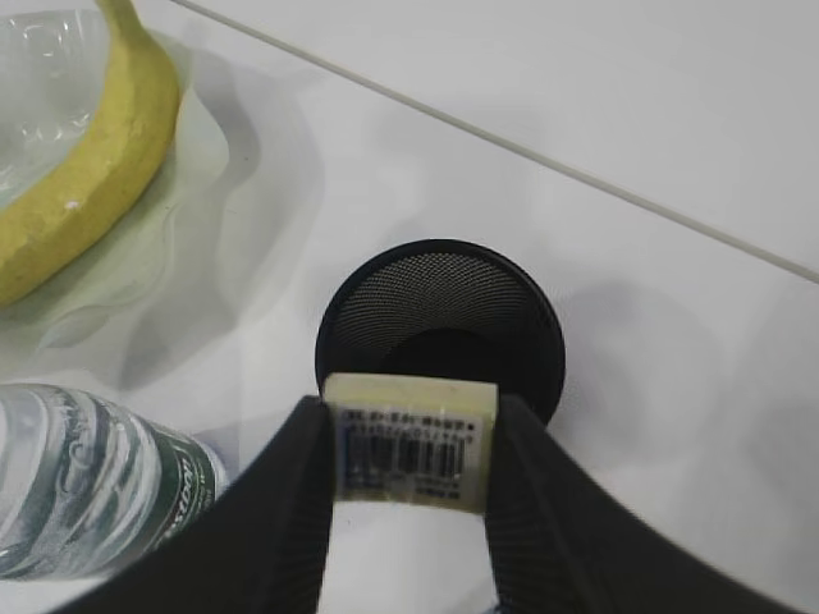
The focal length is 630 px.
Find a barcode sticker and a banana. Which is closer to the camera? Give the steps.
Barcode sticker: at (411, 439), depth ≈ 11.0 cm
Banana: at (77, 154), depth ≈ 34.2 cm
Compare the depths: 11.0 < 34.2
Closer: barcode sticker
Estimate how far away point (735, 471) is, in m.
0.279
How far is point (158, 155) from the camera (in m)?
0.355
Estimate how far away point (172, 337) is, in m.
0.337
